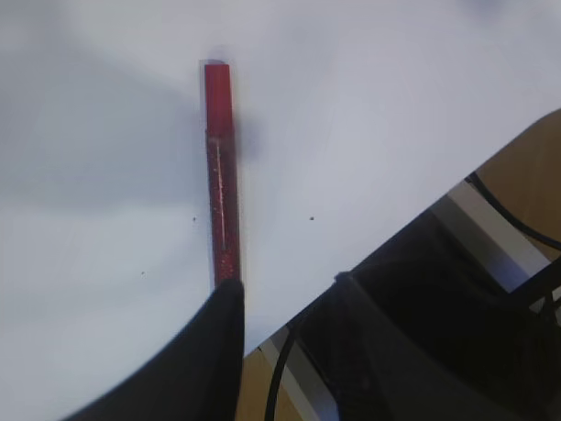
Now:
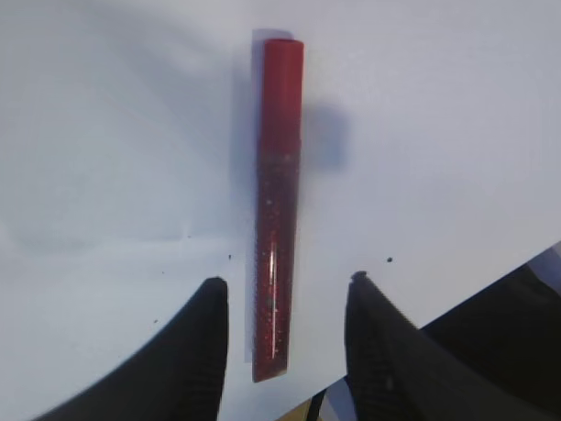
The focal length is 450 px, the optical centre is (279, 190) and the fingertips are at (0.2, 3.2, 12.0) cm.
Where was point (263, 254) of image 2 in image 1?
[215, 209]
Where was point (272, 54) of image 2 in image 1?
[209, 71]
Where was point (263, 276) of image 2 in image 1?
[217, 226]
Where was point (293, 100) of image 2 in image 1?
[225, 101]
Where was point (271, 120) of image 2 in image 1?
[212, 115]
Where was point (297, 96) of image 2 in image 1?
[227, 99]
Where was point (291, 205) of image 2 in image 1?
[232, 173]
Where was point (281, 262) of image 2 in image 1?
[228, 213]
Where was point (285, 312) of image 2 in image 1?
[235, 253]
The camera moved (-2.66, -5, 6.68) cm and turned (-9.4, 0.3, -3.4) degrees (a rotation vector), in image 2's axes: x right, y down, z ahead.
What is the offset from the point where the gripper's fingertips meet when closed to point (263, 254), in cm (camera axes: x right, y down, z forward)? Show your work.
Match in image 1: (215, 209)
Lens distortion: small
Corrected for the turn = (215, 209) rotated by (9.4, -0.3, 3.4) degrees = (213, 131)
Disparity in y = 131 - 254 = -123 px
Pixels from centre = 131 - 190 = -59 px
Depth = (focal length · move down - pixels from centre · move ahead) / disparity = (450 · (-5) - (-59) · 6.68) / (-123) = (-2250 - (-394.12)) / (-123) = -1855.88 / (-123) = 15.1 cm
Right of the camera = (x - centre x) · depth / focal length = (263 - 279) · 15.1 / 450 = -0.5 cm
Down from the camera = (y - centre y) · depth / focal length = (254 - 190) · 15.1 / 450 = 2.1 cm
Offset = (right, down, depth) - fingertips = (-0.5, 2.1, 15.1) - (0.2, 3.2, 12.0) = (-0.7, -1.1, 3.1) cm
Between the fingers? no
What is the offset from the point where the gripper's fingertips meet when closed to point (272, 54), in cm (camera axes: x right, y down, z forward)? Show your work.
Match in image 1: (209, 71)
Lens distortion: small
Corrected for the turn = (209, 71) rotated by (9.4, -0.3, 3.4) degrees = (212, -17)
Disparity in y = -17 - 54 = -71 px
Pixels from centre = -17 - 190 = -207 px
Depth = (focal length · move down - pixels from centre · move ahead) / disparity = (450 · (-5) - (-207) · 6.68) / (-71) = (-2250 - (-1382.76)) / (-71) = -867.24 / (-71) = 12.2 cm
Right of the camera = (x - centre x) · depth / focal length = (272 - 279) · 12.2 / 450 = -0.2 cm
Down from the camera = (y - centre y) · depth / focal length = (54 - 190) · 12.2 / 450 = -3.7 cm
Offset = (right, down, depth) - fingertips = (-0.2, -3.7, 12.2) - (0.2, 3.2, 12.0) = (-0.4, -6.9, 0.2) cm
Between the fingers? no
